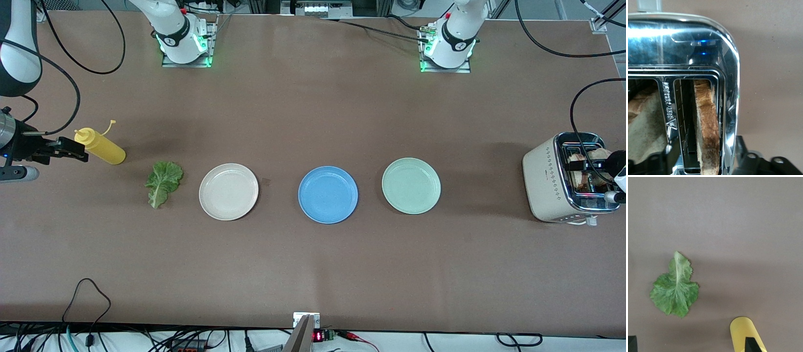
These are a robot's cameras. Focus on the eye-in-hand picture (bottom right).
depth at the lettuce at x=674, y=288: 46.6 cm
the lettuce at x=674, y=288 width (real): 11.4 cm
